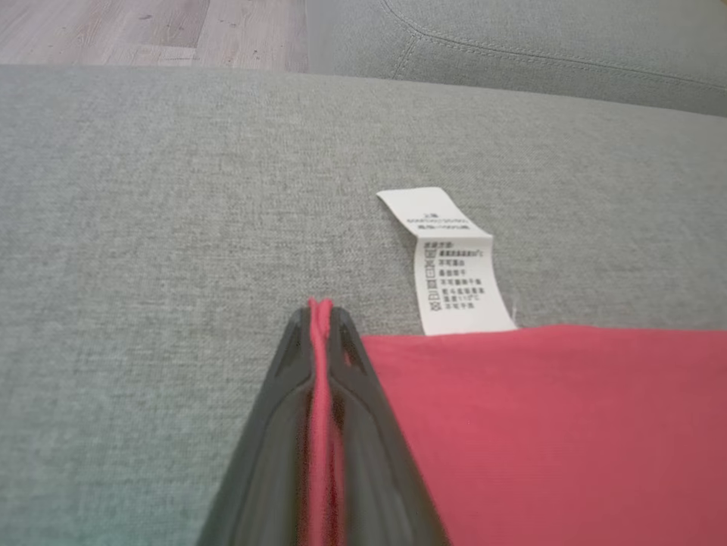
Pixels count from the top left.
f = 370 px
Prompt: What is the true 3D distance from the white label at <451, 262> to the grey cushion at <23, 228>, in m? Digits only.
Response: 0.128

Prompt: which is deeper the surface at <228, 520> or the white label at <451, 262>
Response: white label at <451, 262>

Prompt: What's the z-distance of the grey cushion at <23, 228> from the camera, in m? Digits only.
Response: 0.096

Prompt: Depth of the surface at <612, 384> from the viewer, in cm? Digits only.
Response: 10.2

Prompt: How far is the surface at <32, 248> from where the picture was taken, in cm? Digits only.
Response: 9.3

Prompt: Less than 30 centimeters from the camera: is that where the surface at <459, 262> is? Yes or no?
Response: yes

